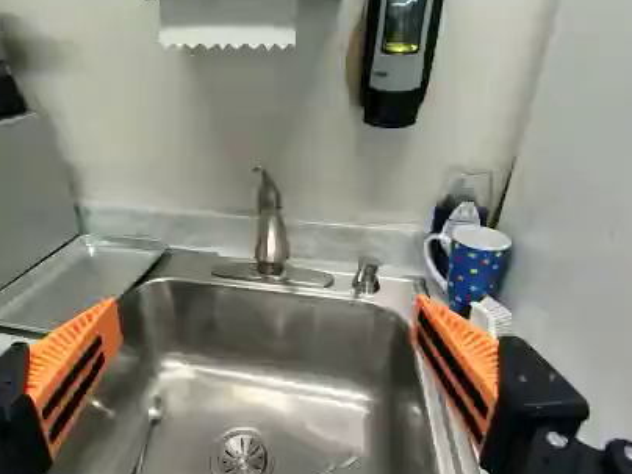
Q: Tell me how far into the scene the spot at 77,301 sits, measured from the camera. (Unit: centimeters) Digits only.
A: 68.1
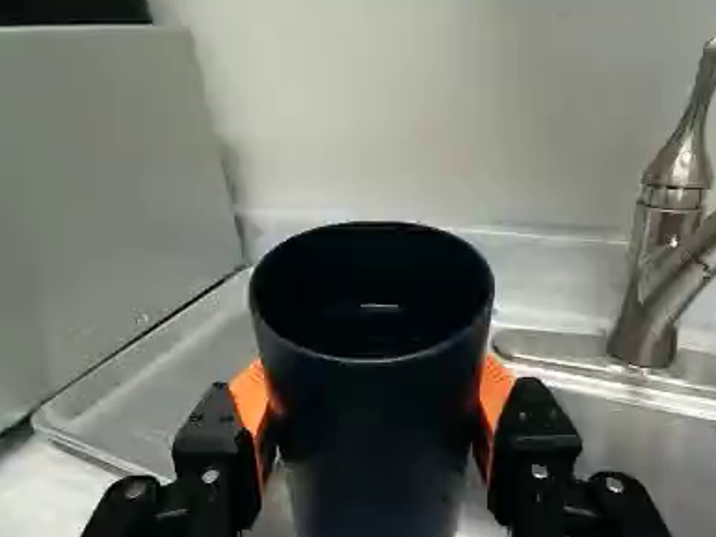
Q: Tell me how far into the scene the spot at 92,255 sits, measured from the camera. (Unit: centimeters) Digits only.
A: 42.8
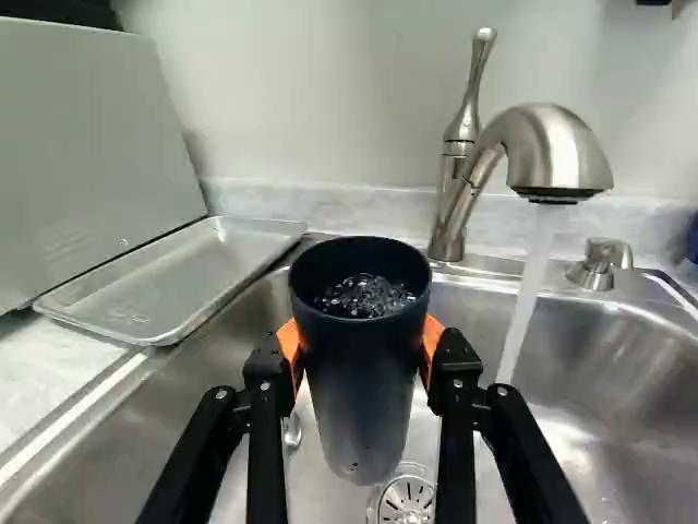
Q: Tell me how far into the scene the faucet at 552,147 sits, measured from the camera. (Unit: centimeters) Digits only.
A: 14.4
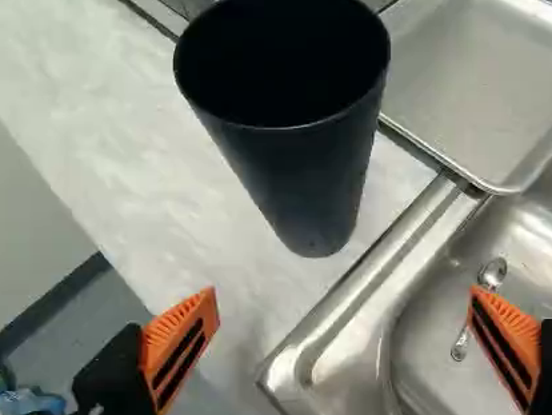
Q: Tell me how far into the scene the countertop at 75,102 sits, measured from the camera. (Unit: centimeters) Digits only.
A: 40.8
